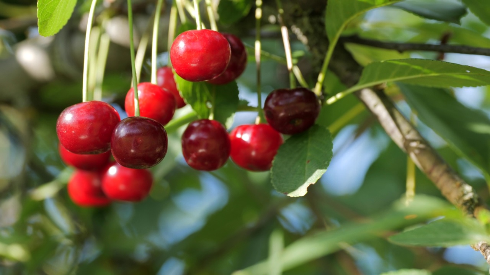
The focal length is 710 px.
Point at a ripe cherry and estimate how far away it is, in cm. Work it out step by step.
Location: (87, 127)
Edges: (57, 138), (118, 115)
Size in the image = √((118 − 57)² + (138 − 115)²) = 65 px
True size ≈ 2.1 cm
Depth = focal length × true size ÷ size in the image = 710 × 2.1 ÷ 65 = 22.9 cm
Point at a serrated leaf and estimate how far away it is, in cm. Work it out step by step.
Location: (302, 161)
Edges: (278, 191), (326, 128)
Size in the image = √((326 − 278)² + (191 − 128)²) = 79 px
True size ≈ 2.6 cm
Depth = focal length × true size ÷ size in the image = 710 × 2.6 ÷ 79 = 23.4 cm
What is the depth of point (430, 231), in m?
0.227
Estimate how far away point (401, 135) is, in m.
0.252
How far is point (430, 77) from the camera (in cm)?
24.2
